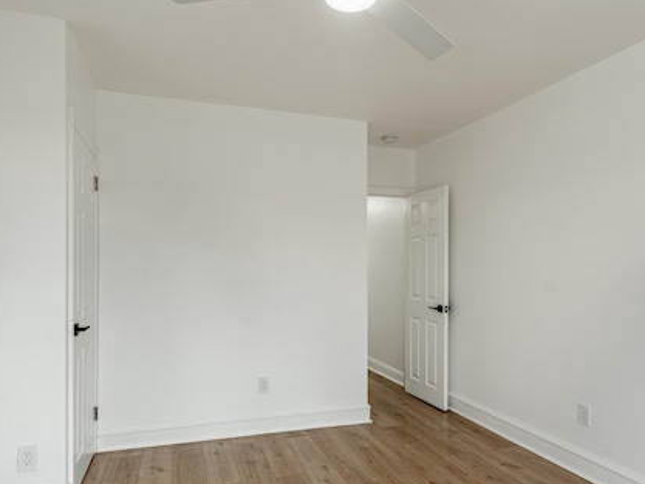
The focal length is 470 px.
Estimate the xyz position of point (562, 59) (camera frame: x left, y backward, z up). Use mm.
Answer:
(-1423, -2805, 1072)

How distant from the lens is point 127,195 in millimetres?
3413

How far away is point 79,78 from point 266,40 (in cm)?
114

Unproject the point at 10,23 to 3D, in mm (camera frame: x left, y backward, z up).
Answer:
(1551, -2464, 1076)

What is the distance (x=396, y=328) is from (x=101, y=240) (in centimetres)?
316

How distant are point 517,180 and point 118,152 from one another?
9.53 feet

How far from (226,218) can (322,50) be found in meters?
1.46

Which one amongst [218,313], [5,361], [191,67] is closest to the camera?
[5,361]

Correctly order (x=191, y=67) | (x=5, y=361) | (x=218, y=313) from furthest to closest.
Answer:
(x=218, y=313) > (x=191, y=67) > (x=5, y=361)

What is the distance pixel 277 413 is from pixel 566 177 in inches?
106

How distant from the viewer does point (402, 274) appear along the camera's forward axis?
5089 millimetres

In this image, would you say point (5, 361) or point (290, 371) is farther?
point (290, 371)

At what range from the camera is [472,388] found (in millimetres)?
3832

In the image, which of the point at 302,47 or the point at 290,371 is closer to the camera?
the point at 302,47

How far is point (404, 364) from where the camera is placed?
4.93 m

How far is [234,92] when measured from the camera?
340 cm

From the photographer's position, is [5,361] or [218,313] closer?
[5,361]

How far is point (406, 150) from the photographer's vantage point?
487 cm

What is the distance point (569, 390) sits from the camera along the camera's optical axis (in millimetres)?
2914

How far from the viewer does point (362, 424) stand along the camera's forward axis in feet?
12.3

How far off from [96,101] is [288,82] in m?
1.37

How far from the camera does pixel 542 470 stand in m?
2.85

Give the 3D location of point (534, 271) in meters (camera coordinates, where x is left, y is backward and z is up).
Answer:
(-1.51, -3.27, -0.21)
